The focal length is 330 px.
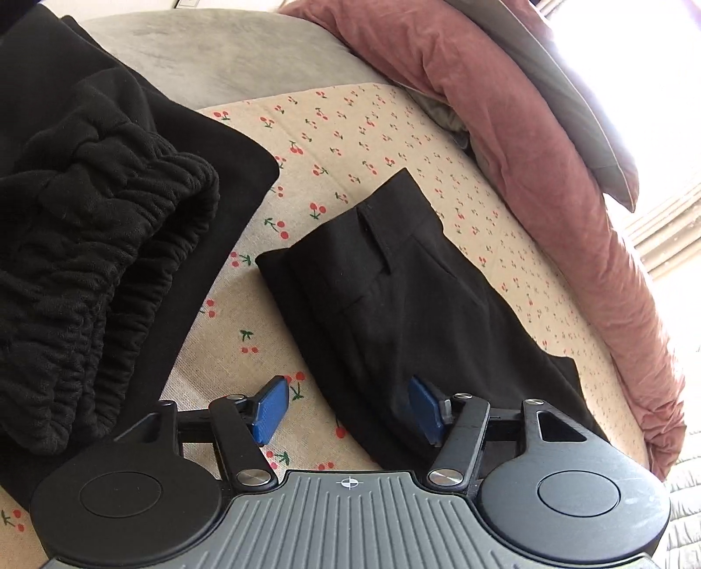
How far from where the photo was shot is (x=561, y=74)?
0.394m

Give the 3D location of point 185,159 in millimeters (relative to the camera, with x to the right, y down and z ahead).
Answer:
(-58, -50, 96)

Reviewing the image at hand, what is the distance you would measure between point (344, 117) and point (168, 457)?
0.357m

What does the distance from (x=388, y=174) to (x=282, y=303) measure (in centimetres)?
21.1

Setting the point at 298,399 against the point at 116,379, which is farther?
the point at 298,399

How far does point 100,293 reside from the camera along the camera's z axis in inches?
2.58

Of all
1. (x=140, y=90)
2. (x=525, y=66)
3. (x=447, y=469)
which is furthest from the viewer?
(x=525, y=66)

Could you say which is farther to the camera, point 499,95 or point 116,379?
point 499,95

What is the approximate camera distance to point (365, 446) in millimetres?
170

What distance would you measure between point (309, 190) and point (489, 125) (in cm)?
38.7

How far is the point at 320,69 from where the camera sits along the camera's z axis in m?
0.342

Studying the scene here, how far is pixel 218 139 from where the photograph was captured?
155 millimetres

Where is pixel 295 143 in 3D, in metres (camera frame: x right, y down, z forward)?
(-0.048, -0.135, 0.251)

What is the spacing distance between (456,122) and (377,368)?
51.8cm

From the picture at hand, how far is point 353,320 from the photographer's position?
0.171 meters

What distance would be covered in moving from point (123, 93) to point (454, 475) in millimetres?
189

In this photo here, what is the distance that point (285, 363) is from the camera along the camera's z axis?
17.2 cm

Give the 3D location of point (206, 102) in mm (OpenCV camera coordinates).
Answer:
(-118, -161, 208)

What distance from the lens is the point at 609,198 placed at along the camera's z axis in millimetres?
523

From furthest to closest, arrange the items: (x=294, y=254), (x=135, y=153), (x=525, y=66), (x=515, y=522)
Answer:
(x=525, y=66) > (x=294, y=254) > (x=135, y=153) > (x=515, y=522)

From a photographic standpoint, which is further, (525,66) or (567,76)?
(525,66)

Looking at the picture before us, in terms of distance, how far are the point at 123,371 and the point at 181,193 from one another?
7.0 centimetres

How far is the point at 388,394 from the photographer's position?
170mm
